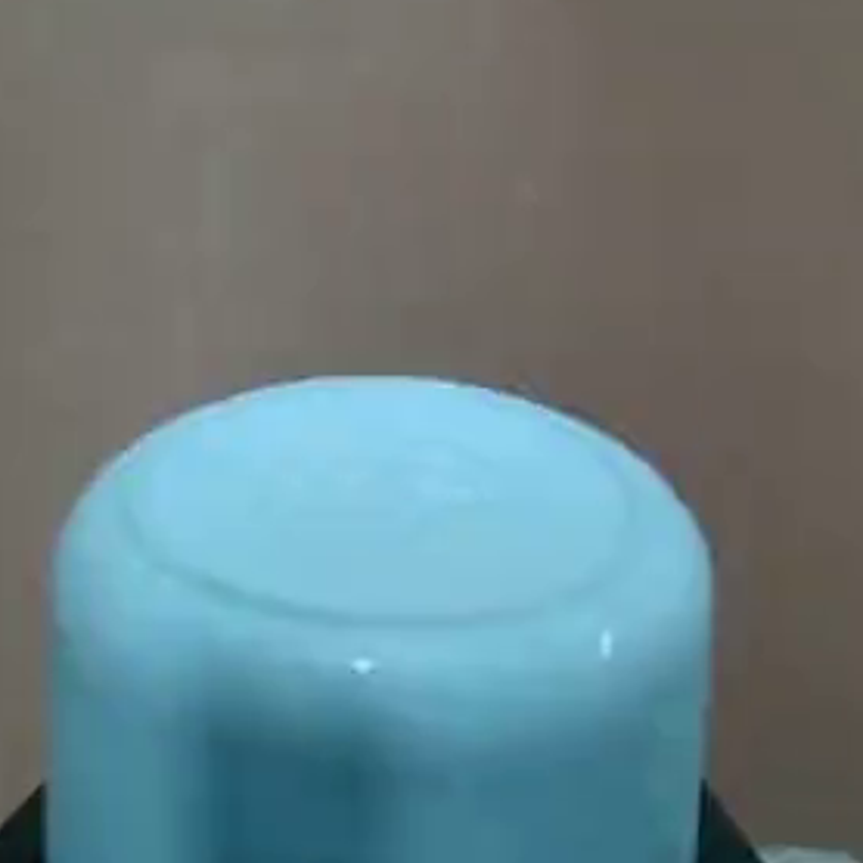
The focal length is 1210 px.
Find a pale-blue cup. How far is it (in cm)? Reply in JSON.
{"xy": [383, 622], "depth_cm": 8.5}
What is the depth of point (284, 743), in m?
0.08
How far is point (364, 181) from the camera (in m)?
0.49
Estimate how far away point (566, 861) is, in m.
0.09
